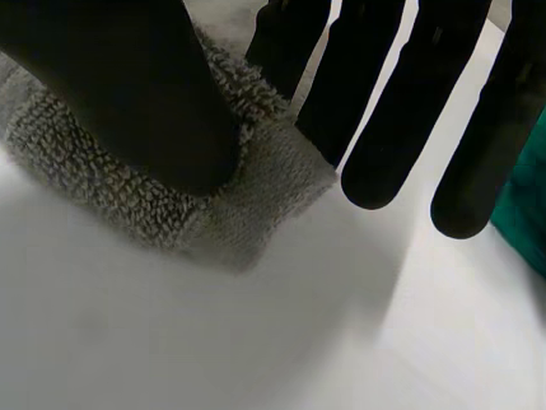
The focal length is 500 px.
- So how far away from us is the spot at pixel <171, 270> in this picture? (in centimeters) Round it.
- 13 centimeters
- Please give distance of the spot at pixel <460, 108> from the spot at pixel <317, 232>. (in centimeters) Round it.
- 18 centimeters
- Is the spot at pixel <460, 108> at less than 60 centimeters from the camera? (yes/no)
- yes
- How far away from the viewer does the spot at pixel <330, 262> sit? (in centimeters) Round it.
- 16 centimeters
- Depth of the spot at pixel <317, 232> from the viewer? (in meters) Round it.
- 0.17 meters
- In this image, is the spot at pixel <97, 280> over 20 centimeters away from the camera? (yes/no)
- no
